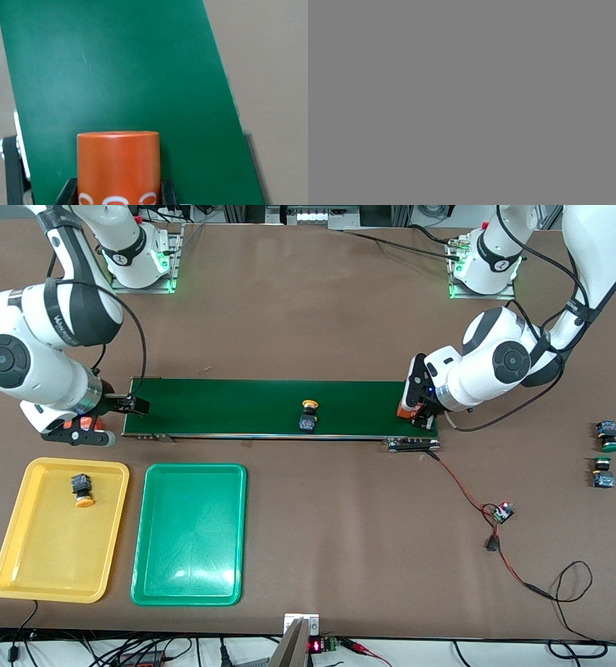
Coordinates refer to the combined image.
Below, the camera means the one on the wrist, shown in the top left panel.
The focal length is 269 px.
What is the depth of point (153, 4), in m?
0.201
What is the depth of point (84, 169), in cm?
13.3
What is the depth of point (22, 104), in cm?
18.3
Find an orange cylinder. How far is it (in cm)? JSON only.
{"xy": [118, 179], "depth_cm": 12.5}
